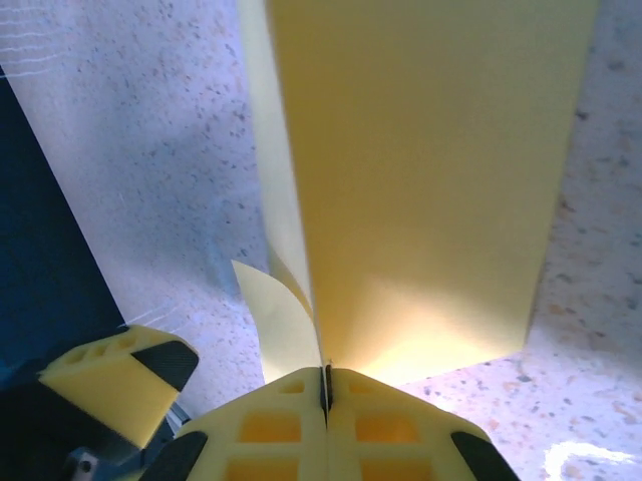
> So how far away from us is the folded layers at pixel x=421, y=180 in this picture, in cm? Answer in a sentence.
Measured from the camera, the folded layers at pixel x=421, y=180 is 8.8 cm away.
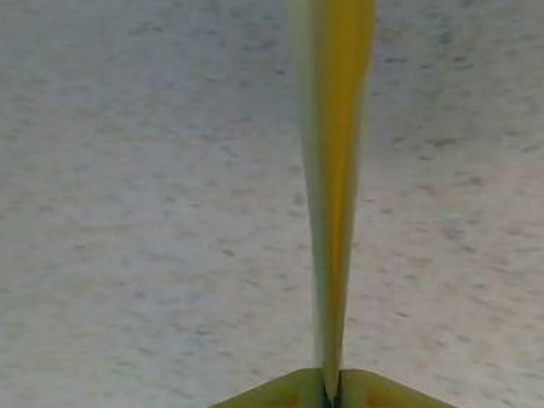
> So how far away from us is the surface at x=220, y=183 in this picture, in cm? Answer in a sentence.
Measured from the camera, the surface at x=220, y=183 is 24.8 cm away.
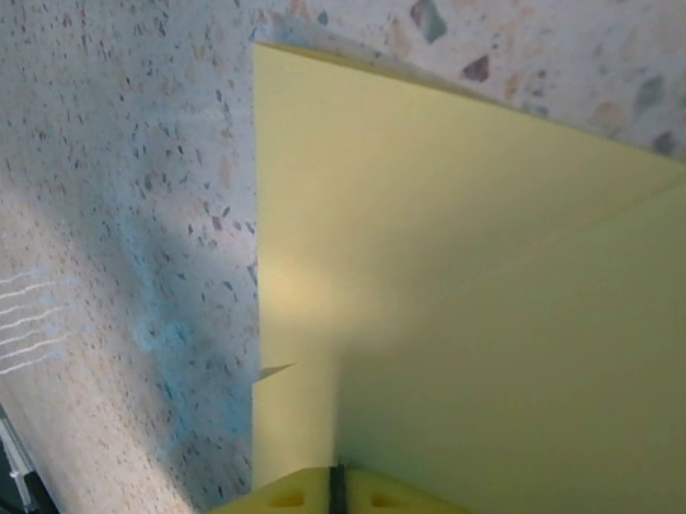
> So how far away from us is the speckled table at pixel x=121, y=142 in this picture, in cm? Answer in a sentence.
Measured from the camera, the speckled table at pixel x=121, y=142 is 13.1 cm away.
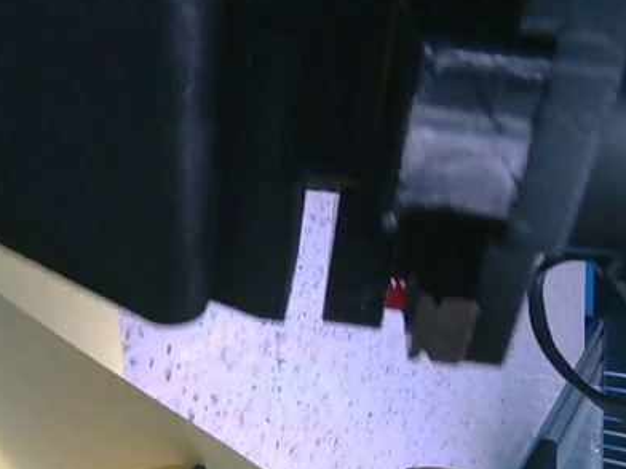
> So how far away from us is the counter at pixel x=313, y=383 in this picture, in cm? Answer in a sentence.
Measured from the camera, the counter at pixel x=313, y=383 is 22.2 cm away.
